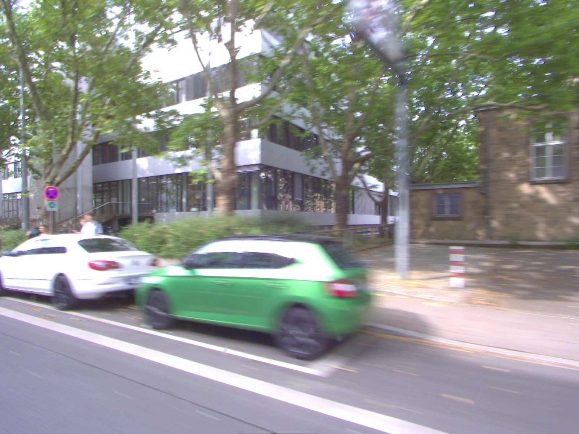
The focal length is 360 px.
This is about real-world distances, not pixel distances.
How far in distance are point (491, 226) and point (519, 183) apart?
254 centimetres

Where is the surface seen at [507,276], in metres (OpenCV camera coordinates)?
(5.88, 1.54, 9.80)

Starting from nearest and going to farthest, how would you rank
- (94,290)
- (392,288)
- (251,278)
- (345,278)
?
(345,278) → (251,278) → (94,290) → (392,288)

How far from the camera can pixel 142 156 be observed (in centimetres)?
3223

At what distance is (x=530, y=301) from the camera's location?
6.99m

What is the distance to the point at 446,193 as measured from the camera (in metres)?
21.2

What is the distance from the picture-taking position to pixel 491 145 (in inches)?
793

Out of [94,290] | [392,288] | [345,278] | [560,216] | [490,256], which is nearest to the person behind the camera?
[345,278]

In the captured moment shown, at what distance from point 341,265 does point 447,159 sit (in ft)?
101

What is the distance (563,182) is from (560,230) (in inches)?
92.6

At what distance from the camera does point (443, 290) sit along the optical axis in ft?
25.6

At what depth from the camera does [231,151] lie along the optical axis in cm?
1072

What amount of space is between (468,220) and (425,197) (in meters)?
2.68

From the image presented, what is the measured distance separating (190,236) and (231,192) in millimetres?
1753

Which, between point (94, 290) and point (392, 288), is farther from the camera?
point (392, 288)

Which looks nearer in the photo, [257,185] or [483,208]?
[483,208]

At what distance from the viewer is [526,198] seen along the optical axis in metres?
19.3

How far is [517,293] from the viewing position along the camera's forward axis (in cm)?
759

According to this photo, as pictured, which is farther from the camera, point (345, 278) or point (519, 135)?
point (519, 135)

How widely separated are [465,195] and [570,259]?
8.15 meters

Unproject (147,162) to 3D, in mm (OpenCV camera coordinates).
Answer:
(-12618, -4665, 31113)

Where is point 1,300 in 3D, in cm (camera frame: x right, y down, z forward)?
(-617, 171, 736)

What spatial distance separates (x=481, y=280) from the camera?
921 centimetres
